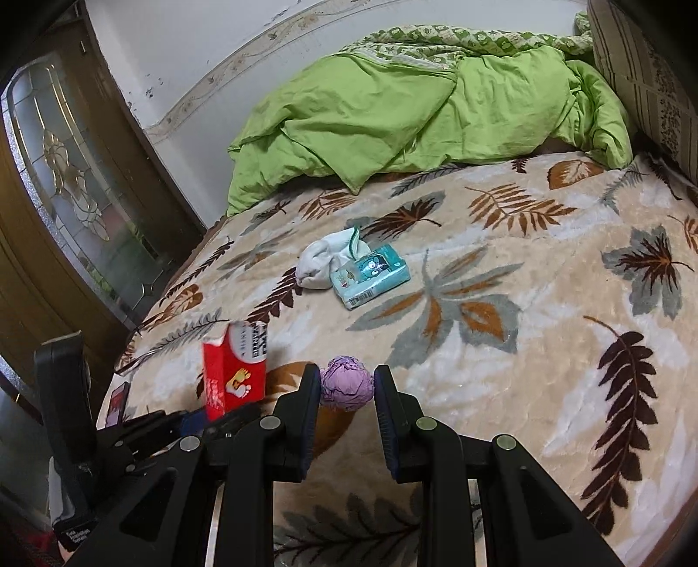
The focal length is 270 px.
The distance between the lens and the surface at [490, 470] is 6 cm.
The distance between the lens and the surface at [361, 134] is 44 cm.
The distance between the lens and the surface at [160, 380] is 31 cm.
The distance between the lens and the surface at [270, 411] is 22 cm.
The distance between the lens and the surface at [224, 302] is 39 cm.
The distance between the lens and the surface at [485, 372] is 17 cm.
